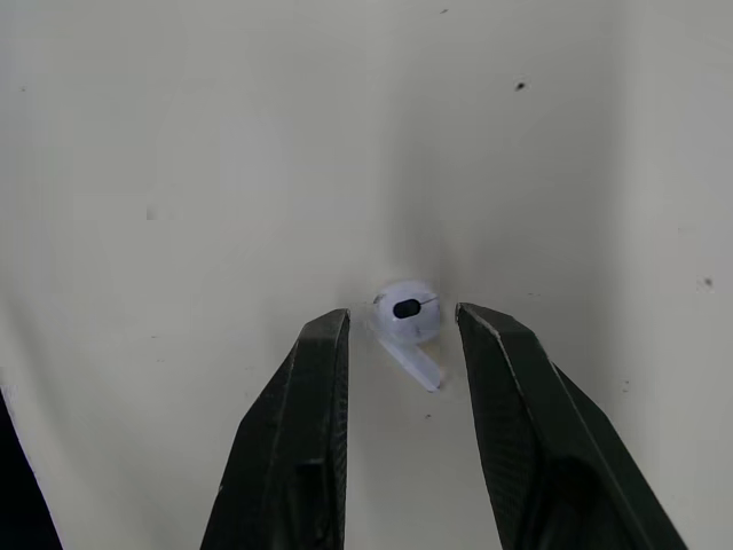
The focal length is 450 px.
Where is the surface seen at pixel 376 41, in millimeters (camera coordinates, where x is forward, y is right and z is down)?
(97, 2, -52)

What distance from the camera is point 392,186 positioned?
0.105 meters

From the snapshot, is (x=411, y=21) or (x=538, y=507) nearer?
(x=538, y=507)

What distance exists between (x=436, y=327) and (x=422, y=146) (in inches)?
1.71

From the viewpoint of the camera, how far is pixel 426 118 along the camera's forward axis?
0.101 metres

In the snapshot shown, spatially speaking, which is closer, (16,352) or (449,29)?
(449,29)

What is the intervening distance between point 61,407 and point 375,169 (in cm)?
11.7

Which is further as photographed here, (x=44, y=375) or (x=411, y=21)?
(x=44, y=375)

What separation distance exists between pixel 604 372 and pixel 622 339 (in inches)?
0.40

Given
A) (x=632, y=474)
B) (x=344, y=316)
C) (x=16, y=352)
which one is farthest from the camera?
(x=16, y=352)

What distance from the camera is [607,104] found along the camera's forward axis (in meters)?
0.101

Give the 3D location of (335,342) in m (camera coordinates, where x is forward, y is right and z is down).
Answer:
(0.079, -0.006, 0.011)

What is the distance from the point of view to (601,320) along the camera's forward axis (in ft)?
0.376

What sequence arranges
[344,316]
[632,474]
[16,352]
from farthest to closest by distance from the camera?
[16,352]
[344,316]
[632,474]

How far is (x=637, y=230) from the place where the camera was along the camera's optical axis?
0.354 feet

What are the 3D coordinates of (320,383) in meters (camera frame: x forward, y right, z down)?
(0.071, -0.008, 0.017)

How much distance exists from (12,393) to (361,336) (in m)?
0.109

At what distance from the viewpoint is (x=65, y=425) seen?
0.134 meters

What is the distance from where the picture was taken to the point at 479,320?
86mm

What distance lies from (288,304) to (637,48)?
0.326ft

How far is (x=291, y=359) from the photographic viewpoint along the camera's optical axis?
0.076m

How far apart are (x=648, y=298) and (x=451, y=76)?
0.074 metres

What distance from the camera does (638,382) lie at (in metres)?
0.121
